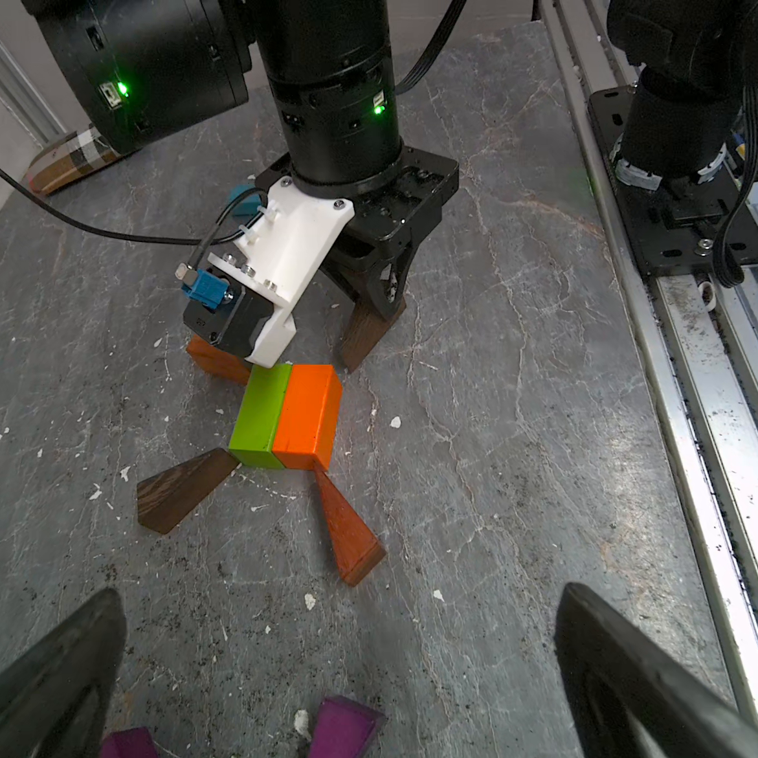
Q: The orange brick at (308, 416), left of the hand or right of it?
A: left
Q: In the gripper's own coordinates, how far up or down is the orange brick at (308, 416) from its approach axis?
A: 2.3 inches down
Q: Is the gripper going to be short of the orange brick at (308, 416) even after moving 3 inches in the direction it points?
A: yes
